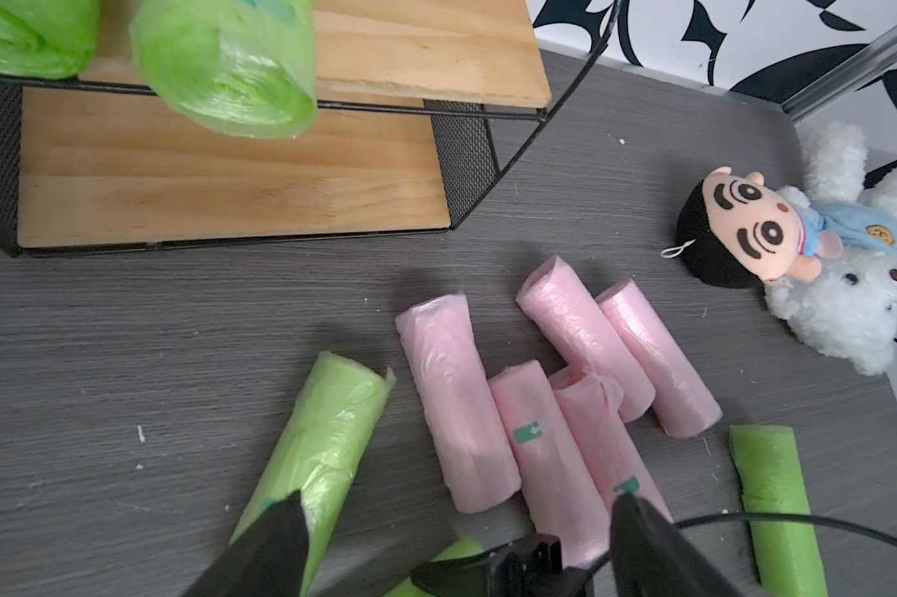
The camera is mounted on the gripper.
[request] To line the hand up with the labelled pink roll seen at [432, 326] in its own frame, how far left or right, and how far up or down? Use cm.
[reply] 1.2 cm to the left, then 7.6 cm down
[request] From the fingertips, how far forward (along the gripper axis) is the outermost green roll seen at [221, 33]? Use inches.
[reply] 3.7 in
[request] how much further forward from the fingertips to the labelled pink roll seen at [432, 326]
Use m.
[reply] 0.197 m
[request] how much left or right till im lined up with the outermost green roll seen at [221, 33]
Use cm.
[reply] 7.3 cm to the left
